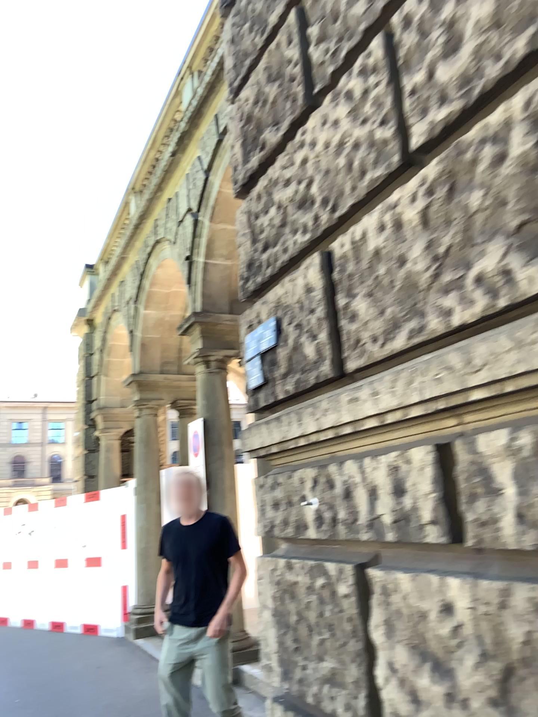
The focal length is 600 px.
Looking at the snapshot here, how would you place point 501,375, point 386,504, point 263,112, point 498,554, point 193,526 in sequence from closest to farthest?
1. point 501,375
2. point 498,554
3. point 386,504
4. point 263,112
5. point 193,526

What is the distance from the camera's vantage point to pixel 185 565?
3.65 m

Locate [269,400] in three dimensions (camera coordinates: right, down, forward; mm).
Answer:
(-4, 169, 2301)

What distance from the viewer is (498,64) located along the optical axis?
136 cm

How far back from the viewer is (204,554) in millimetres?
3562

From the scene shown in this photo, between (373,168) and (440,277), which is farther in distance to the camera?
(373,168)

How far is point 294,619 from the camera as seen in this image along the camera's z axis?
2.10 m

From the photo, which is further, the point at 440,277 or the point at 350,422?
the point at 350,422

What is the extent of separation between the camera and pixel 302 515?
6.74 ft

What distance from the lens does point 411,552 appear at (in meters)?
1.61

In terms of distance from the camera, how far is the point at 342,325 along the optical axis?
1.92 metres

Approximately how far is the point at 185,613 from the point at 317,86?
3.01 meters

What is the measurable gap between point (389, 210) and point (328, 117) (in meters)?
0.54

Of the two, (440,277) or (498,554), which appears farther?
(440,277)

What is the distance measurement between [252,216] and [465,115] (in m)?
1.21

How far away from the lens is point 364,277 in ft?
5.94

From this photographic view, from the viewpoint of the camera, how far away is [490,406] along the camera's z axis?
141 centimetres

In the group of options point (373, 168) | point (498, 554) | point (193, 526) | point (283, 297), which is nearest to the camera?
point (498, 554)

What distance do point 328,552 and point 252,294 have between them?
1134 mm

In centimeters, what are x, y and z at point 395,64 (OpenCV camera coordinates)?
(36, -83, 170)

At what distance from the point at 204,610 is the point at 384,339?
253 cm

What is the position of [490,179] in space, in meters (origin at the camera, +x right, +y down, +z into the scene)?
(0.50, -0.40, 1.35)

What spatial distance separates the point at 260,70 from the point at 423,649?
2261 millimetres
